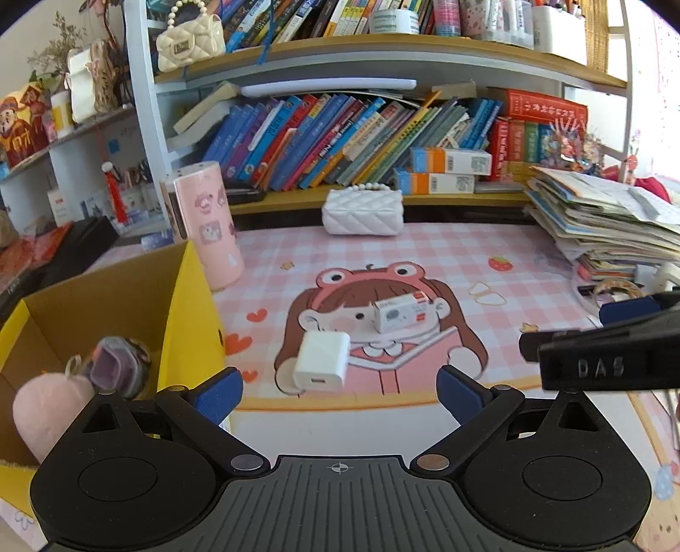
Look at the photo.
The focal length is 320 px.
**distance camera the spot at pixel x=182, y=277
a. 2.5 inches
b. 4.6 inches
c. 8.4 inches**
c

**Tell me how far into the scene the white charger cube at x=322, y=361 sits, measured from the camera.
a. 10.2 inches
b. 17.8 inches**
a

**Note to self: check how much farther the white quilted purse at x=361, y=210 is from the camera than the pink tumbler at x=208, y=225.
a. 1.8 inches
b. 0.8 inches
c. 3.9 inches
d. 8.5 inches**
c

